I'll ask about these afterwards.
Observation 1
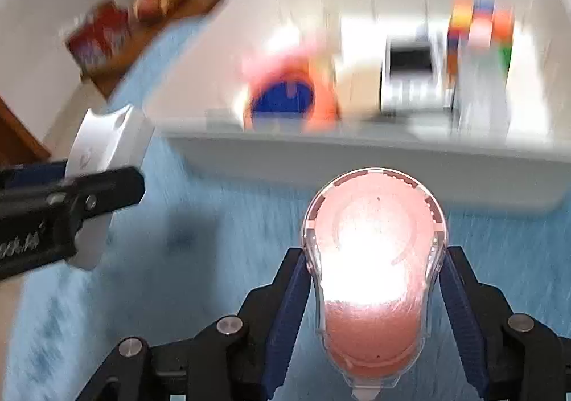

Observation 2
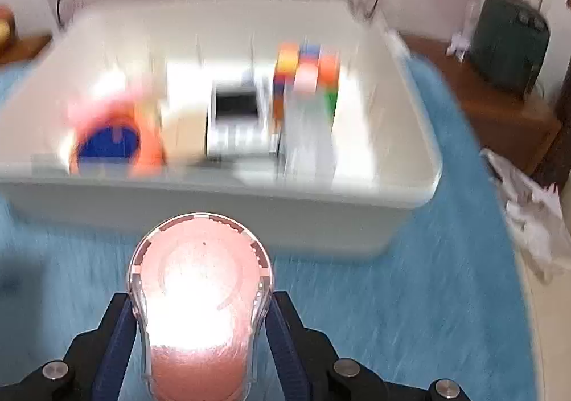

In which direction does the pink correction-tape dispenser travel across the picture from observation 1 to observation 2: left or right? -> Left
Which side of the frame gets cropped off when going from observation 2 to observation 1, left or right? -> Right
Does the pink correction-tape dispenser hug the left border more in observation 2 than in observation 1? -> Yes
